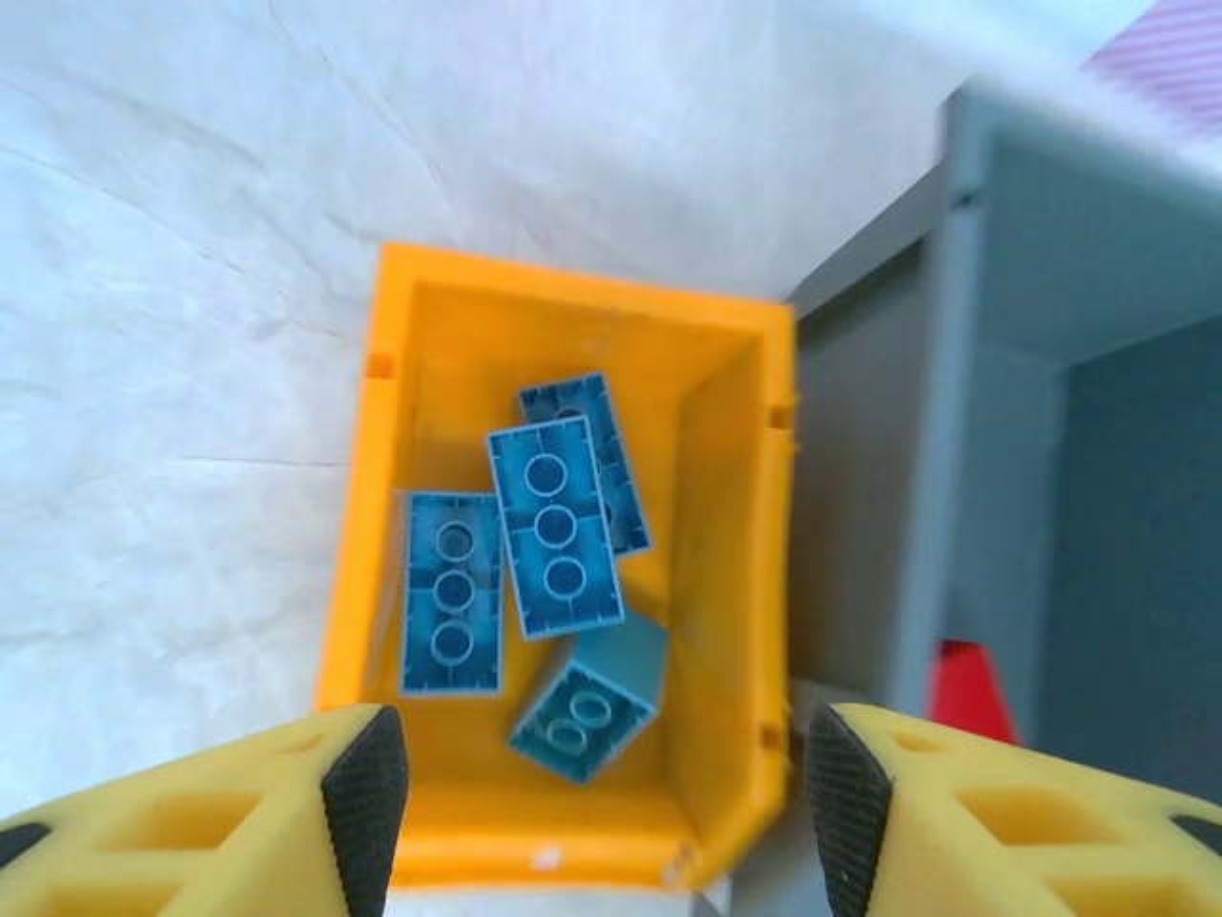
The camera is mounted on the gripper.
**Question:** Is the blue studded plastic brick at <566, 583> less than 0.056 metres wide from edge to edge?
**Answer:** yes

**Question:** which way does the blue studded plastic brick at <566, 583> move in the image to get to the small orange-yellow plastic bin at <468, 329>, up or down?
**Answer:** up

